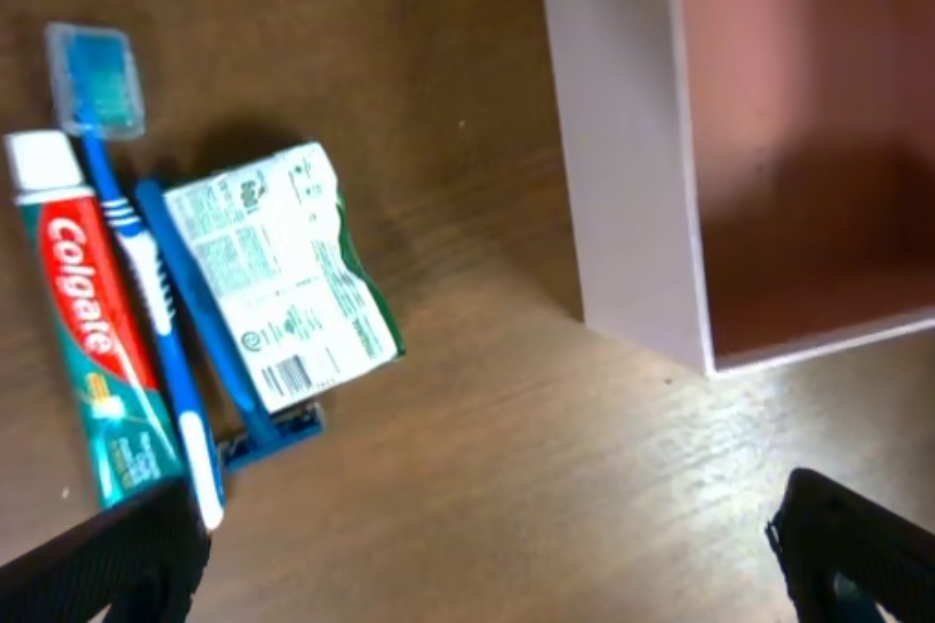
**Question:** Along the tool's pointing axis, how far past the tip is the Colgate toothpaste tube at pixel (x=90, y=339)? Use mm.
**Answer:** The approach depth from the fingertips to the Colgate toothpaste tube at pixel (x=90, y=339) is about 105 millimetres.

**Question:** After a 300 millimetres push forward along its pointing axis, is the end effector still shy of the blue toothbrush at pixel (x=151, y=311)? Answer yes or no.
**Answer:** no

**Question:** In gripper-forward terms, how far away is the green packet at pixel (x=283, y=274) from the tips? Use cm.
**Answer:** Projected onto the approach axis, the distance from the fingertips to the green packet at pixel (x=283, y=274) comes to 11.7 centimetres.

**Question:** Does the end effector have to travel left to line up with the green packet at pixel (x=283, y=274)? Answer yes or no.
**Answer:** yes

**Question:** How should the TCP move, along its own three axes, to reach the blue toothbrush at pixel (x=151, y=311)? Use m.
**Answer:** The fingertips will meet the blue toothbrush at pixel (x=151, y=311) after a gripper-frame move of 0.125 metres left, 0.029 metres down and 0.120 metres forward.

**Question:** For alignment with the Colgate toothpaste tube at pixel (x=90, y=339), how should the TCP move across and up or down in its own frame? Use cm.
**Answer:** To center the Colgate toothpaste tube at pixel (x=90, y=339) on the tool axis, the gripper moves 13.9 centimetres left and 3.2 centimetres down.

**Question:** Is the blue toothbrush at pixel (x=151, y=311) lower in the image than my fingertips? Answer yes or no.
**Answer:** No.

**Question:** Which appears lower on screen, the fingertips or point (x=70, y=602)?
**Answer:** Point (x=70, y=602) is lower in the image.

